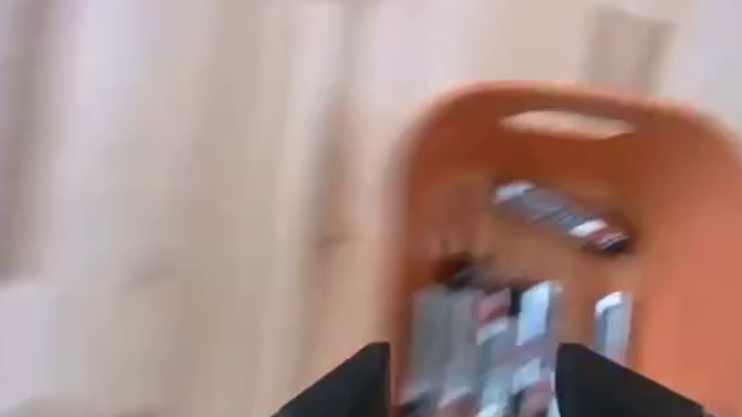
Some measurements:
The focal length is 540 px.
How far are the gripper fingertips from the orange bin at (696, 273), in cm? Just the number. Answer: 10.4
